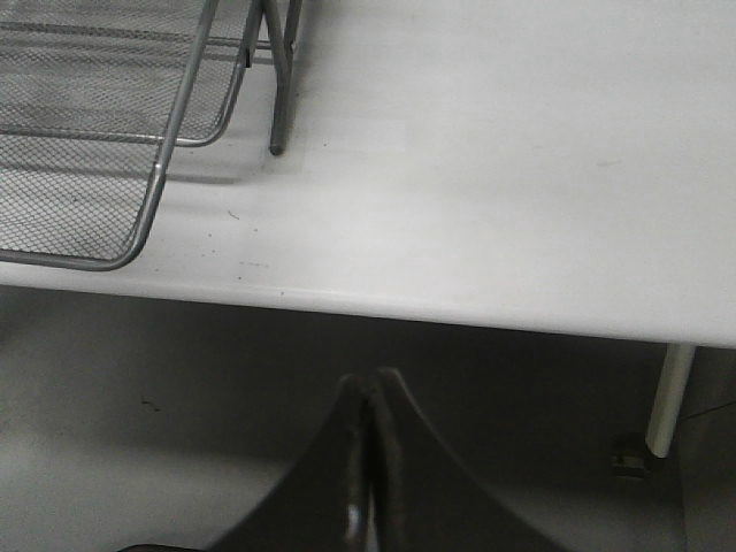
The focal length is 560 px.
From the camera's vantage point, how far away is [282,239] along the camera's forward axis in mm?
399

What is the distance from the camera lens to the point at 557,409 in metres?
1.076

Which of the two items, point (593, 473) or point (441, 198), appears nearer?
point (441, 198)

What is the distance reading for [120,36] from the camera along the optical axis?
469 millimetres

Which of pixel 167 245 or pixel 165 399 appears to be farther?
pixel 165 399

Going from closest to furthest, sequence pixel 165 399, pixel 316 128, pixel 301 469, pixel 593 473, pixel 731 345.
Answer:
pixel 301 469
pixel 731 345
pixel 316 128
pixel 593 473
pixel 165 399

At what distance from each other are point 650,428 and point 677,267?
0.788 meters

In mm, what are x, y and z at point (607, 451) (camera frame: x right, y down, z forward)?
(444, 344, 1042)

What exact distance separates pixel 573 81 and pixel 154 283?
34.9 cm

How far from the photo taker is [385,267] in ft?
1.271

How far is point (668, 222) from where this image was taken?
392 millimetres

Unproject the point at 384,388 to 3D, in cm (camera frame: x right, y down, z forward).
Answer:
(0.4, 2.3, 10.3)

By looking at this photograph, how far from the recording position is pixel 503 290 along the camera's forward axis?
0.377 metres

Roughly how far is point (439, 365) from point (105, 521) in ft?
2.226

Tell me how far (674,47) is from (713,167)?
0.370 feet

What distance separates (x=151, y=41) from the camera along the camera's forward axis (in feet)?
1.527

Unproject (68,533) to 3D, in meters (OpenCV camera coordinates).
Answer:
(-0.534, 0.487, 1.029)

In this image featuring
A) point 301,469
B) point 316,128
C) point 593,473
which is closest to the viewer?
point 301,469

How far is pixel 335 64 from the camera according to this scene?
0.461 m

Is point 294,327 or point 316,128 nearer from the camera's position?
point 316,128

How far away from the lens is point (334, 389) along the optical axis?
3.644 ft

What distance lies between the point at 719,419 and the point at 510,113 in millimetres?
705

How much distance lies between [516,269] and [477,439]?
76.1 cm
